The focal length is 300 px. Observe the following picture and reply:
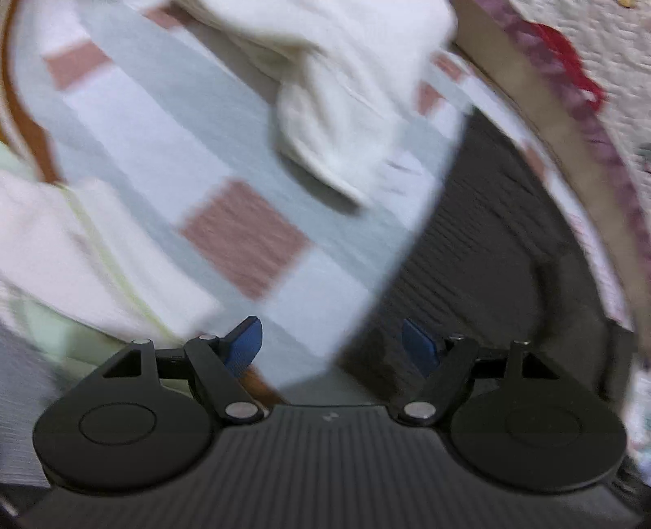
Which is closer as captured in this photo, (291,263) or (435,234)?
(291,263)

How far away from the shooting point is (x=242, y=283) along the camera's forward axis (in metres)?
0.19

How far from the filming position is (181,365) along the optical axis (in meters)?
0.09

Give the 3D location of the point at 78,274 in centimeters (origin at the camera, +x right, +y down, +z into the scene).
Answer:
(-13.8, 1.1, 12.7)

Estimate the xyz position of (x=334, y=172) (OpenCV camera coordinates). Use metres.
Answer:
(0.005, -0.057, 0.208)

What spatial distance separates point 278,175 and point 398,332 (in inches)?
5.75

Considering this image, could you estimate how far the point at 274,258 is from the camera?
0.657 feet

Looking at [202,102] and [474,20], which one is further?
[474,20]

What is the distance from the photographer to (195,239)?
0.18 m

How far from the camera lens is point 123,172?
174mm

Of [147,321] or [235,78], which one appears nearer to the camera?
[147,321]

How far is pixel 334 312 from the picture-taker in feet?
0.67

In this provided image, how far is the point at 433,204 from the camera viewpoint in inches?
10.65

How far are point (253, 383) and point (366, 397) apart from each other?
7.8 centimetres

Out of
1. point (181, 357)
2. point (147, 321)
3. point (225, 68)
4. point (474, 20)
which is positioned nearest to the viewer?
point (181, 357)

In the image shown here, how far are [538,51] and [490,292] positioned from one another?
398mm

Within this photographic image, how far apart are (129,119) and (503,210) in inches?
15.40

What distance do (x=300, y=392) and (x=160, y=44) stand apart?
327 millimetres

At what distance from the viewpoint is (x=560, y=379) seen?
0.201ft

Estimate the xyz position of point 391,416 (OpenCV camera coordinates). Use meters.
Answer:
(0.014, 0.036, 0.060)

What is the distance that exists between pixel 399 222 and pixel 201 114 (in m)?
0.18

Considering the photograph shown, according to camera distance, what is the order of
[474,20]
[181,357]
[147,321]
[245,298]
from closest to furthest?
[181,357] < [147,321] < [245,298] < [474,20]

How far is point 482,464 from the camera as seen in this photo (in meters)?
0.04
